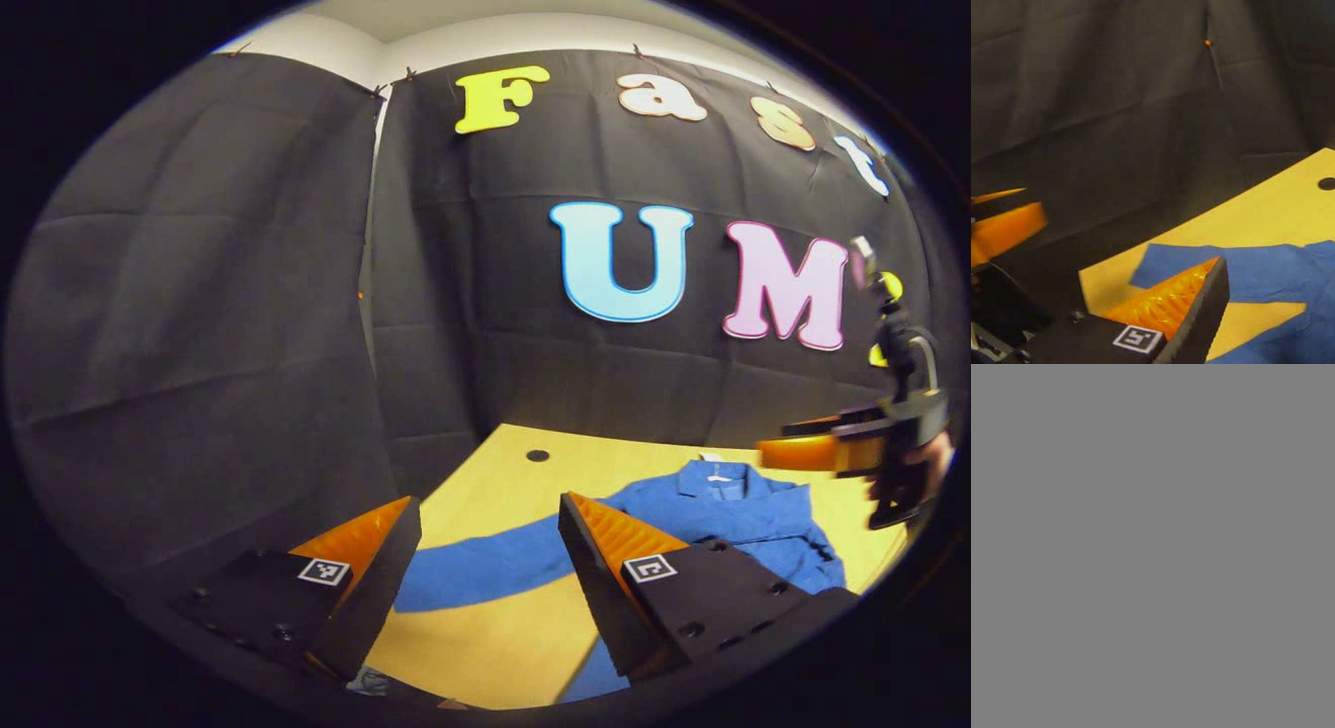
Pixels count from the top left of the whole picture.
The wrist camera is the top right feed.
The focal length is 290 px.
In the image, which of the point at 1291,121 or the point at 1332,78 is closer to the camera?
the point at 1332,78

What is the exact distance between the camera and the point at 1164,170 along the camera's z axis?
3.099 ft

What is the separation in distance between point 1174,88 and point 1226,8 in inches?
11.87

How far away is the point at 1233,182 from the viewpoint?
845 millimetres

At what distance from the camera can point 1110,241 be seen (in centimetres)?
110.4

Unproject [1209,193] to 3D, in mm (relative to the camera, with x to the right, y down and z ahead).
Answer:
(185, 40, 913)

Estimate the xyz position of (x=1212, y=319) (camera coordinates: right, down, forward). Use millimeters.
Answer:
(20, 73, 118)

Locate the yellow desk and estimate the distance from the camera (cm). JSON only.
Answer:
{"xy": [1282, 215], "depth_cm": 52.6}

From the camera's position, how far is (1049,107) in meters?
0.970

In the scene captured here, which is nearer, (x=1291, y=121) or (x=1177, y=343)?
(x=1177, y=343)

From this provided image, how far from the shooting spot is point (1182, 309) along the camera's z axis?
0.107m

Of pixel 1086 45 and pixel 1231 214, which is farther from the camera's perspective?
pixel 1086 45

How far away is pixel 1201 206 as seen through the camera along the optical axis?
3.170ft

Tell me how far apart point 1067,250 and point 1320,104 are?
1.069 meters

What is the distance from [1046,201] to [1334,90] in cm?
111.6

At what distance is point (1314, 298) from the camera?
325mm

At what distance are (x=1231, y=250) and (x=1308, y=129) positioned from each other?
48.4 centimetres

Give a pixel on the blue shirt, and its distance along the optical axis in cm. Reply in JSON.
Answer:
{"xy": [1326, 357], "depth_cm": 23.9}

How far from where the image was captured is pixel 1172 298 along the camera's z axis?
0.116m
